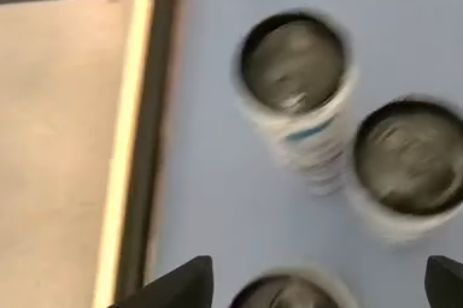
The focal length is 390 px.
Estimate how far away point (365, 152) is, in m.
0.166
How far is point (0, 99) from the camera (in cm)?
144.5
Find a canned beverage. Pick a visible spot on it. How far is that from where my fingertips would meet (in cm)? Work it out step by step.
Where the fingertips would meet: pixel (319, 272), depth ~ 11.0 cm
Canned beverage: pixel (294, 71), depth ~ 17.7 cm
Ahead = object depth - fingertip depth = 17.7 - 11.0 = 6.7 cm
Right of the fingertips ~ -0.5 cm
Down from the fingertips ~ -8.0 cm
Distance = sqrt(ahead**2 + right**2 + down**2) = sqrt(6.7**2 + (-0.5)**2 + (-8.0)**2) = 10.4 cm
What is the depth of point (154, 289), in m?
0.083
